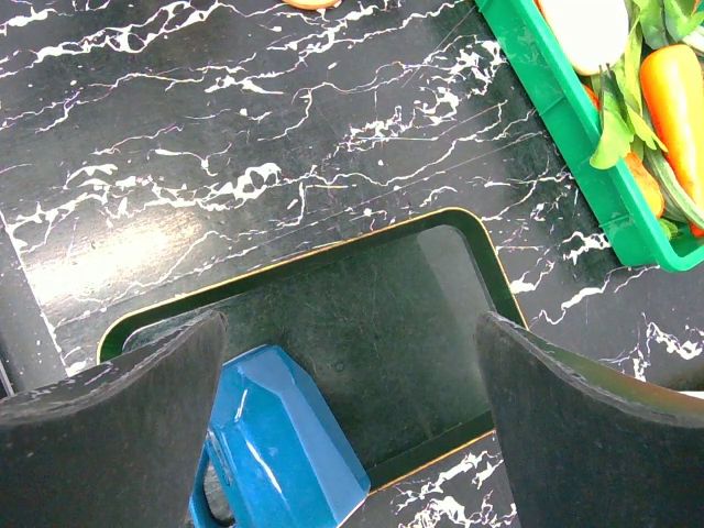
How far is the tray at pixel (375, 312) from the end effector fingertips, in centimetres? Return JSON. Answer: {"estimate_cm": 20.8}
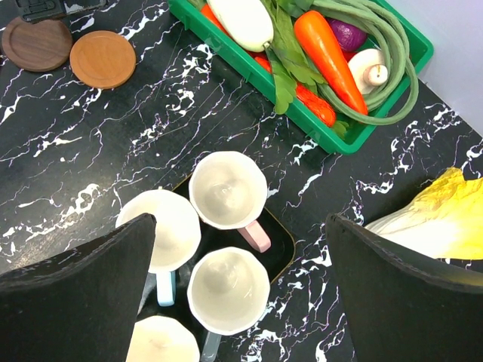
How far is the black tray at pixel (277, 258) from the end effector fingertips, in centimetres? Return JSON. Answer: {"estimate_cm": 28.5}
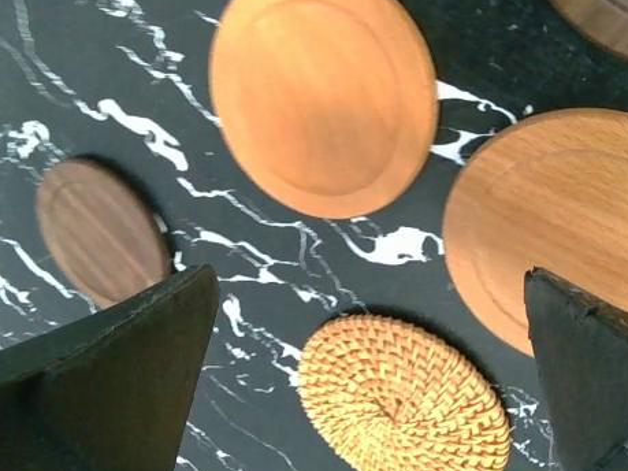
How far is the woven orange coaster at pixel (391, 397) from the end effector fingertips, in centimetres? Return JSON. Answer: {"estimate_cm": 10.2}
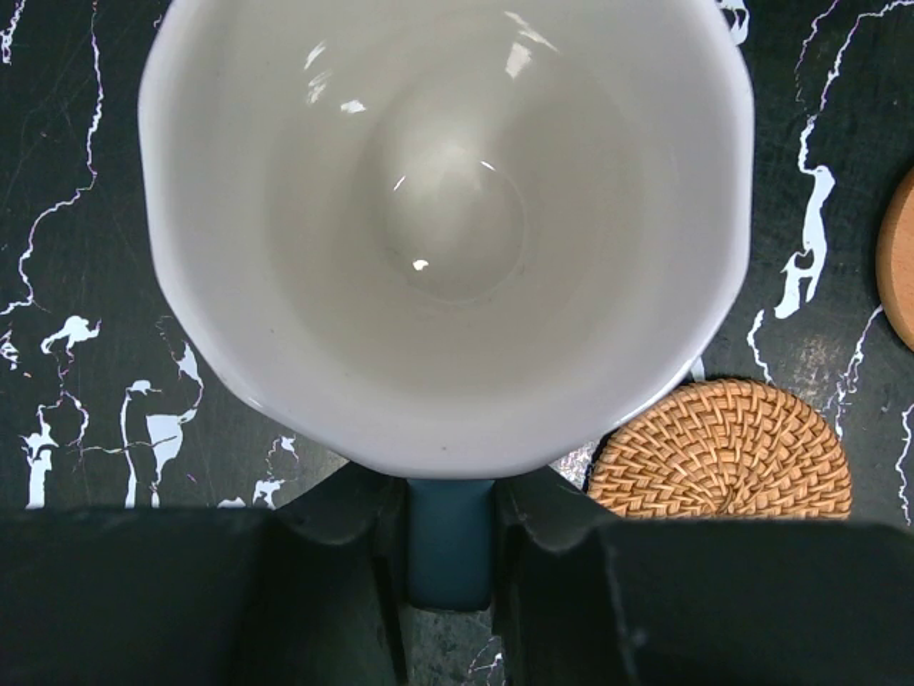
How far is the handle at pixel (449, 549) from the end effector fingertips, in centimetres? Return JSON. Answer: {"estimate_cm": 5.5}
